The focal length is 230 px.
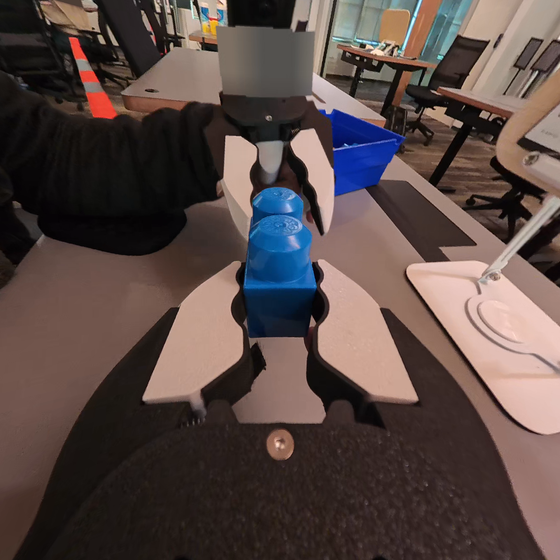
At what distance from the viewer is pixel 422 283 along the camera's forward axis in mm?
334

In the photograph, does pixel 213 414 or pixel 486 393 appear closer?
pixel 213 414

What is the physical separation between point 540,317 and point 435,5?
4.78 m

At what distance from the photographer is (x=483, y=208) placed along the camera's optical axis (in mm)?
1881

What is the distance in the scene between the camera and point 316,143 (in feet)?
0.65

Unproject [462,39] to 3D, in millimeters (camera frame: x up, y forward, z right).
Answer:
(2967, 2895, 2244)

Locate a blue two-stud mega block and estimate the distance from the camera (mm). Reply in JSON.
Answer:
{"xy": [278, 290], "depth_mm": 101}

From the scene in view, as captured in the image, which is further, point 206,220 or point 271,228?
point 206,220

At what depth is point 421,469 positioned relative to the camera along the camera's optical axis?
46 millimetres

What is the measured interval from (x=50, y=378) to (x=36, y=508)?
9.2 centimetres

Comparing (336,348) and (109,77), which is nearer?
(336,348)

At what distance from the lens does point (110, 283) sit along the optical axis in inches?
11.00

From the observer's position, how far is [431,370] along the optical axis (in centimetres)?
6.9

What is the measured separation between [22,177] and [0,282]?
12.2 centimetres

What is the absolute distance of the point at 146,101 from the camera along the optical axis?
1.984 feet

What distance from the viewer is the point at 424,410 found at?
60 mm

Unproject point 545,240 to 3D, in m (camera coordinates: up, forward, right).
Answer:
(0.249, 1.470, 1.660)

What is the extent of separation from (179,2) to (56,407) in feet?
23.44
